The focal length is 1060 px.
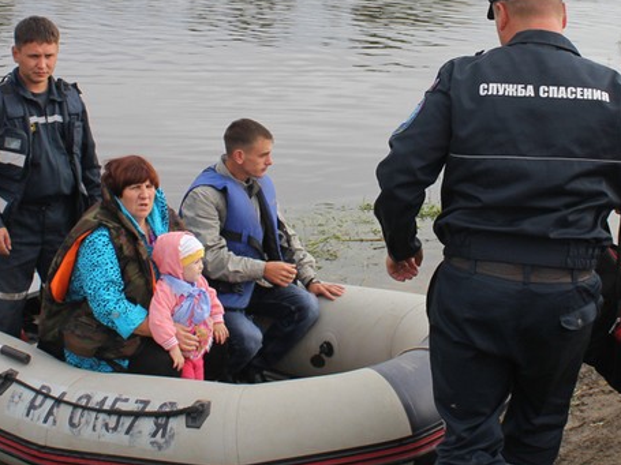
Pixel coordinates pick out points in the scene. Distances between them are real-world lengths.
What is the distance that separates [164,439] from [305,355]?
1.13 metres

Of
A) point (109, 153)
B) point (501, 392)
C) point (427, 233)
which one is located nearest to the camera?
point (501, 392)

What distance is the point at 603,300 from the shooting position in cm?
286

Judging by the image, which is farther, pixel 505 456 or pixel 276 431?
pixel 276 431

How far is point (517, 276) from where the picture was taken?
262 centimetres

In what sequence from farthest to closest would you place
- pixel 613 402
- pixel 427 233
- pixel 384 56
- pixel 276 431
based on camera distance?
pixel 384 56, pixel 427 233, pixel 613 402, pixel 276 431

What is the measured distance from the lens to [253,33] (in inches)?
731

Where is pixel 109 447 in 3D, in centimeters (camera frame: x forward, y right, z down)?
(377, -72, 77)

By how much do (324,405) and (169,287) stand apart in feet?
2.41

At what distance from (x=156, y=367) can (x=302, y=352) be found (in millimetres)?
867

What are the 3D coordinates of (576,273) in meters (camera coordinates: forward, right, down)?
(2.65, 0.65, 0.10)

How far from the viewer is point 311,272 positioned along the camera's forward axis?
15.5 ft

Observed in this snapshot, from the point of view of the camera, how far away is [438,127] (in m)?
2.65

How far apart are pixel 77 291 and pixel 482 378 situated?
180 centimetres

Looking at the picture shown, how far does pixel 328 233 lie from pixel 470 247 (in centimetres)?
484

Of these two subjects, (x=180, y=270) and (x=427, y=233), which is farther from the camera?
(x=427, y=233)

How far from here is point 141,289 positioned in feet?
12.9

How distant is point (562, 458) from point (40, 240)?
233 centimetres

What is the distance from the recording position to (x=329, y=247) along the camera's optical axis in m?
7.19

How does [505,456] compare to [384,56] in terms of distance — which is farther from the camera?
[384,56]

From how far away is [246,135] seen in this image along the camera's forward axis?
13.7 feet

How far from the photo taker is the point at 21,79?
4425 mm

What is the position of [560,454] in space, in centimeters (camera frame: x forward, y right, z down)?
(380, 87, 78)
